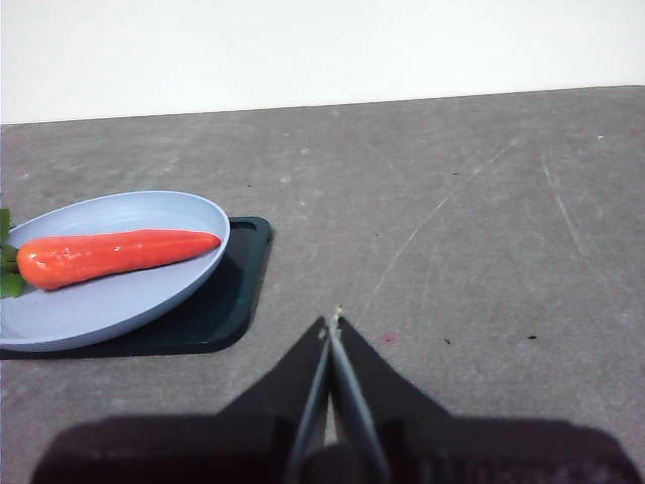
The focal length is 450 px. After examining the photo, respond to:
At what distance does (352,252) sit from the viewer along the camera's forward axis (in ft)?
1.23

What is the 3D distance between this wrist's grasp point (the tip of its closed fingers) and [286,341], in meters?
0.18

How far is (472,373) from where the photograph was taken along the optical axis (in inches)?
10.34

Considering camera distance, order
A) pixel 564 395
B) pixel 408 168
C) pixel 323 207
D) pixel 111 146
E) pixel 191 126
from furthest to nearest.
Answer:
pixel 191 126
pixel 111 146
pixel 408 168
pixel 323 207
pixel 564 395

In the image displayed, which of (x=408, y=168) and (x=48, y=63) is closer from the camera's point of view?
(x=408, y=168)

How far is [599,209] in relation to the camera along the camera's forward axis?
1.318 feet

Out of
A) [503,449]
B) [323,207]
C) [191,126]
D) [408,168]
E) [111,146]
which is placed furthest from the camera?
[191,126]

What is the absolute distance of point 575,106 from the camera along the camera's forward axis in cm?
63.5

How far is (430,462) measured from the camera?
0.05 m

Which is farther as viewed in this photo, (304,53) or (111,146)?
(304,53)

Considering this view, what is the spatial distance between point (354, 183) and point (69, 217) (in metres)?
0.27

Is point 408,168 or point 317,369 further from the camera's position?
point 408,168

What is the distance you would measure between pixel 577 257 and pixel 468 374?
0.15 metres

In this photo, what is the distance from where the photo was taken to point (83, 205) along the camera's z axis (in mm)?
410

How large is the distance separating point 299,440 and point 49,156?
66.6 centimetres

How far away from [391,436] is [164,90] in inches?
29.79

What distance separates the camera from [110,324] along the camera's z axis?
27.2 cm

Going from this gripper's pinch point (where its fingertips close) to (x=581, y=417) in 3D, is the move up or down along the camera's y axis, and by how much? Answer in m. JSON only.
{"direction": "down", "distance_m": 0.061}

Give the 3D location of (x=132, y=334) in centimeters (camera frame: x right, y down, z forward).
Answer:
(-13.0, 6.2, 30.0)

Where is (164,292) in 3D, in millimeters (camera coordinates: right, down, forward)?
(-120, 38, 330)

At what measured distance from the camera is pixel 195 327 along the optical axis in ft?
0.99

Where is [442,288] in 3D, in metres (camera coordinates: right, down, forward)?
(0.081, 0.035, 0.327)

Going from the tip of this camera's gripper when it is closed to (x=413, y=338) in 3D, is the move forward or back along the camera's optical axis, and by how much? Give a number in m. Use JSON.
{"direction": "forward", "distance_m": 0.165}

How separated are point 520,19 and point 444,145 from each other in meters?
0.27

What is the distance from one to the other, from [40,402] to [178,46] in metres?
0.57

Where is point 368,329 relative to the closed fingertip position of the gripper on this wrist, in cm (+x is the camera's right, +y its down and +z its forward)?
(2.4, 2.9, 17.6)

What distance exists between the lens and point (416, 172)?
492mm
